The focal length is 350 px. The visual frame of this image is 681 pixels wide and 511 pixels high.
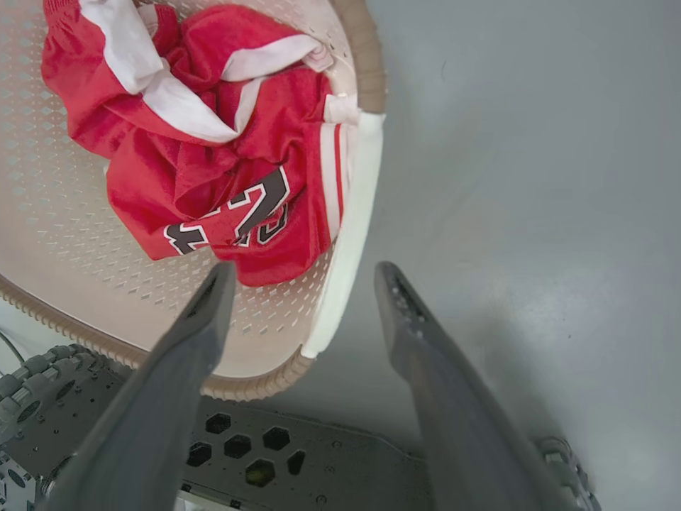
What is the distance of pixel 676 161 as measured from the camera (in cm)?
25.4

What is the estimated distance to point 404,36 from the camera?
0.261 m

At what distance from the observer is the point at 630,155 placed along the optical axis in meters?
0.259

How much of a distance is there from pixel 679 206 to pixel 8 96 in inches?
19.78

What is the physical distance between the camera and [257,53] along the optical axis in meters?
0.250

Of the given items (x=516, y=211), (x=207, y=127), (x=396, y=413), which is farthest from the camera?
(x=396, y=413)

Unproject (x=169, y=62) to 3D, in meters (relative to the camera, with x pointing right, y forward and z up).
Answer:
(-0.123, 0.235, 0.139)

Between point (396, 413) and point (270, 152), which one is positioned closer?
point (270, 152)

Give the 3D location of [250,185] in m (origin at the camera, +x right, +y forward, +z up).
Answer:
(-0.072, 0.269, 0.056)

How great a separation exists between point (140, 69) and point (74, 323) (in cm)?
18.2

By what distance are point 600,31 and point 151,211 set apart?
335 mm

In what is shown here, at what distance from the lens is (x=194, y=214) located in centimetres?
24.5

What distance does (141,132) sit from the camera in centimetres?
23.4

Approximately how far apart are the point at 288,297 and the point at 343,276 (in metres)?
0.134

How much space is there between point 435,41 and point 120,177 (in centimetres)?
25.7

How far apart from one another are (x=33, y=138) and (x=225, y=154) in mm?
173

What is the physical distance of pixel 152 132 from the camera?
0.236m

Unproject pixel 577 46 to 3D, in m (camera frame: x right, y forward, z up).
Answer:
(0.158, 0.245, 0.140)

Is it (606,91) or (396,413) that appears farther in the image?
(396,413)

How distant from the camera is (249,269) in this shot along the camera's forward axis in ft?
0.933

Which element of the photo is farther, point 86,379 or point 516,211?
point 86,379

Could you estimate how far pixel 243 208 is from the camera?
0.823 feet

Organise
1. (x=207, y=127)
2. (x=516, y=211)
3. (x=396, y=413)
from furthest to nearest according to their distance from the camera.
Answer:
(x=396, y=413), (x=516, y=211), (x=207, y=127)
